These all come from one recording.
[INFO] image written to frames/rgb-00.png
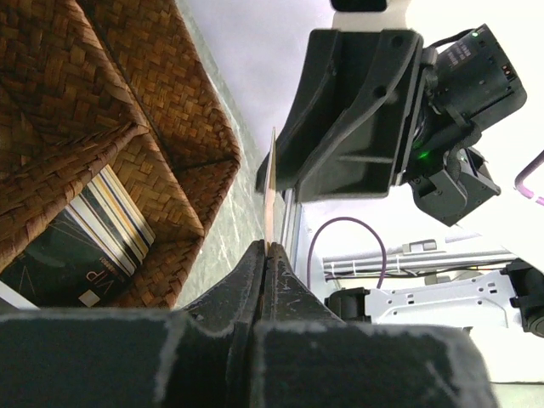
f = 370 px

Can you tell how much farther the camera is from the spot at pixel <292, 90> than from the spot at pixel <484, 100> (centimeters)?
31.9 cm.

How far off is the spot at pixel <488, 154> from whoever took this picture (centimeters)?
62.2 cm.

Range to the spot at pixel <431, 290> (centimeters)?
49.9 cm.

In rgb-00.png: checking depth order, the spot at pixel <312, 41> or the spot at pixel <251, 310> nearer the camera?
The spot at pixel <251, 310>.

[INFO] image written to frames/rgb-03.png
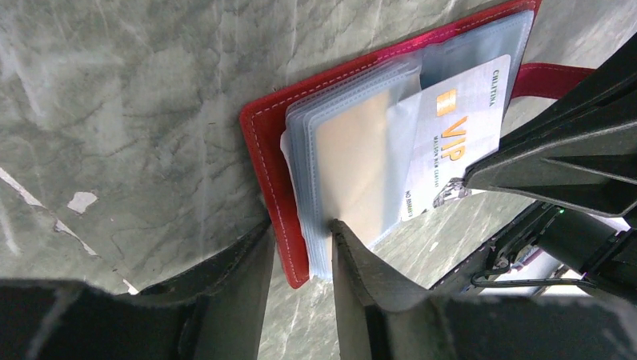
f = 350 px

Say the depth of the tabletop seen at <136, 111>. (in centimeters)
9.5 cm.

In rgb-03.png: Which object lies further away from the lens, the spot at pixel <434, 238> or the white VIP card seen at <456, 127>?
The spot at pixel <434, 238>.

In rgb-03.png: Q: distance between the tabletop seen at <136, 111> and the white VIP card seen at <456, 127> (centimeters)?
13.3 cm.

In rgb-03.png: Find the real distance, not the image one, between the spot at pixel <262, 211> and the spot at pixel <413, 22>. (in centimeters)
9.7 cm.

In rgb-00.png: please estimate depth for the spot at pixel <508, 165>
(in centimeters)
63.3 cm.

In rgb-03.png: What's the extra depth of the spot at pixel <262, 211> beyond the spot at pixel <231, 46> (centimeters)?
4.4 cm.

